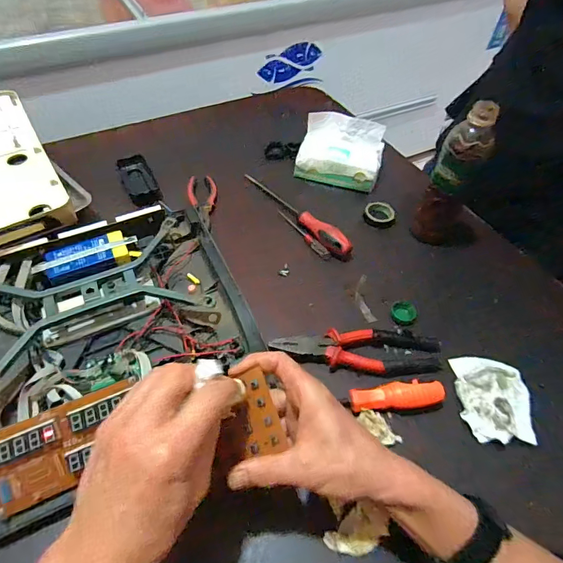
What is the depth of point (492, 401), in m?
0.45
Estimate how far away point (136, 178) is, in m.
0.69
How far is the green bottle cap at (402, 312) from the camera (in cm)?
53.9
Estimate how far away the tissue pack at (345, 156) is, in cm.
70.0
